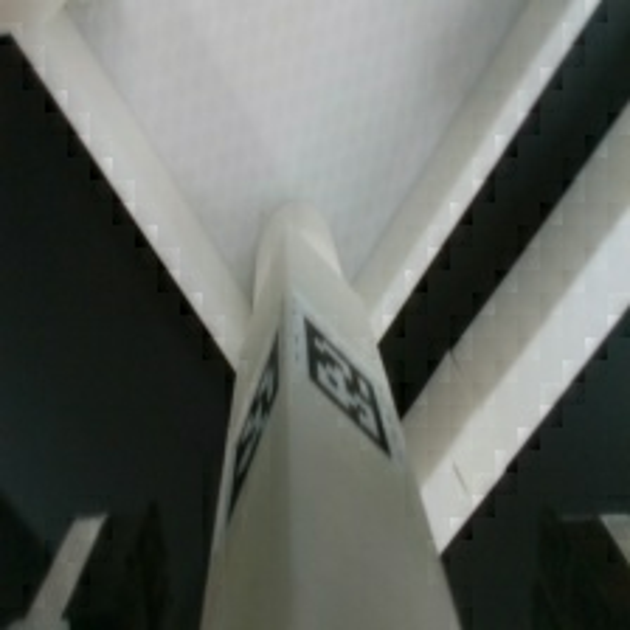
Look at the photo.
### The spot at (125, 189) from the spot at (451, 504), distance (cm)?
14 cm

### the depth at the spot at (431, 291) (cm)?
19 cm

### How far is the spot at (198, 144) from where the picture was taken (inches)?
7 in

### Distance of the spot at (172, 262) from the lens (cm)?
15 cm

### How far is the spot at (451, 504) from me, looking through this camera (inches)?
7 in

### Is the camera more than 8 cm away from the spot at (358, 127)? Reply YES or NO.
YES

